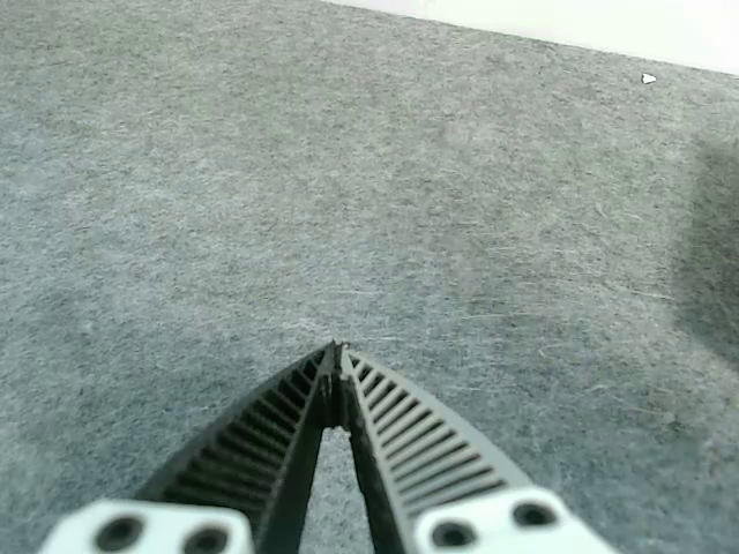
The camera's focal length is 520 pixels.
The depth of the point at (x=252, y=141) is 30.7 centimetres.
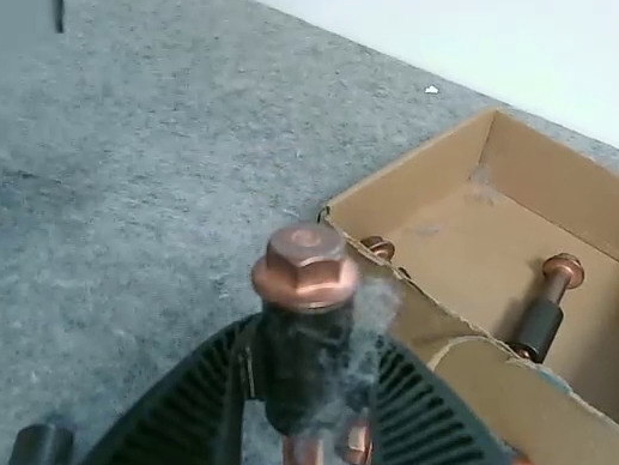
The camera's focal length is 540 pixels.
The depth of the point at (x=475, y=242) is 30.7 centimetres.
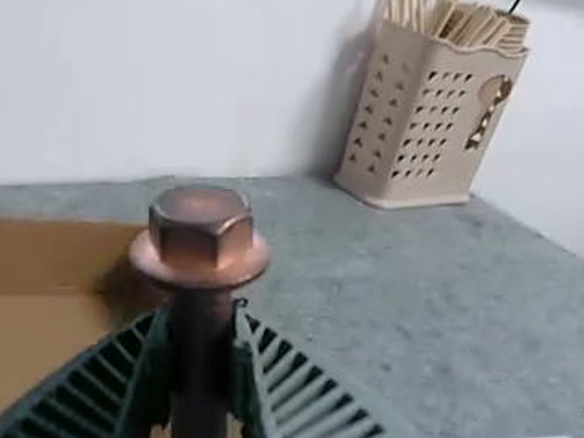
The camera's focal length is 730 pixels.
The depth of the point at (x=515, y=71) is 69.8 centimetres.
